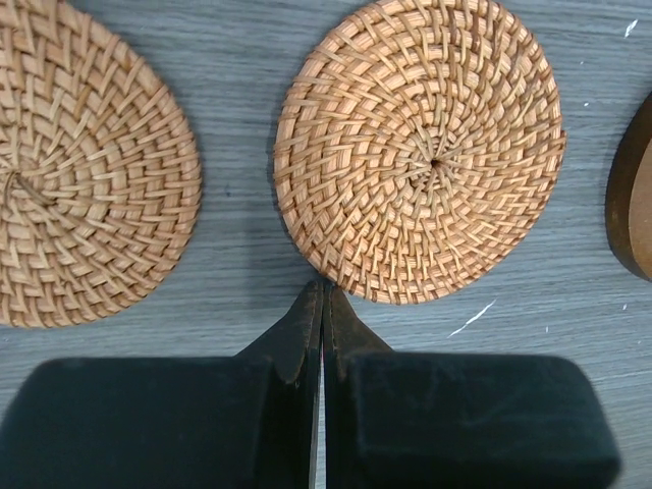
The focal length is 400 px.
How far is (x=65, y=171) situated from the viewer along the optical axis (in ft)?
0.369

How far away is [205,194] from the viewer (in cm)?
13.0

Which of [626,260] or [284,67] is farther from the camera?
[626,260]

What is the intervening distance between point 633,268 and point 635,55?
89mm

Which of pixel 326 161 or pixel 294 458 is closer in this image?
pixel 294 458

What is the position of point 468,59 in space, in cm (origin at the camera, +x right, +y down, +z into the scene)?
(4.5, -6.0, 12.6)

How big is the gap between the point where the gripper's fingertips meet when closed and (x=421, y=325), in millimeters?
49

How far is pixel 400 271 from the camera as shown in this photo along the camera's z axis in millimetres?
145

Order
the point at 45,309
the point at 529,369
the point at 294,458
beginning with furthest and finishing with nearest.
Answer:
the point at 45,309, the point at 294,458, the point at 529,369

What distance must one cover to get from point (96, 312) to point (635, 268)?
21.6 cm

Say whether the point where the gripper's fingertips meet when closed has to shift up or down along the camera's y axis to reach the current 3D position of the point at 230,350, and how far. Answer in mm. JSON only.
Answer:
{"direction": "down", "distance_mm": 23}

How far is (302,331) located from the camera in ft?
0.311

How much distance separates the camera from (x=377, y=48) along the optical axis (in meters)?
0.120

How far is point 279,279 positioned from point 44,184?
0.078 m

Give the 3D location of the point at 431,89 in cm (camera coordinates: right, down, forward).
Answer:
(3.4, -5.1, 12.8)

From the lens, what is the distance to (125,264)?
12.6cm

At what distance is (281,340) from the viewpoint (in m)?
0.089

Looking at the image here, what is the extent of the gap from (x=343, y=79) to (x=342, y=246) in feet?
0.174

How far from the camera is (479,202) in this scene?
0.145m

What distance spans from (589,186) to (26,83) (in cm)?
19.7

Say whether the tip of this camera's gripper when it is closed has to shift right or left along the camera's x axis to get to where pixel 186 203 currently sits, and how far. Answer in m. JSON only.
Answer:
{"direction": "left", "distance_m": 0.041}

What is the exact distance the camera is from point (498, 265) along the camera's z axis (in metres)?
0.166

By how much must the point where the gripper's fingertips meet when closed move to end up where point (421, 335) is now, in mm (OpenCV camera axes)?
(43, 21, 20)

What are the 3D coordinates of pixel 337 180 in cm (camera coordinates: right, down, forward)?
(0.4, -2.1, 13.1)

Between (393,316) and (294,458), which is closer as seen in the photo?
(294,458)

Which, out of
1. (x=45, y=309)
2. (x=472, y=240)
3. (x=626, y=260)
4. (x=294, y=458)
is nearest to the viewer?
(x=294, y=458)

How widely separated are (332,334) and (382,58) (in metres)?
0.084
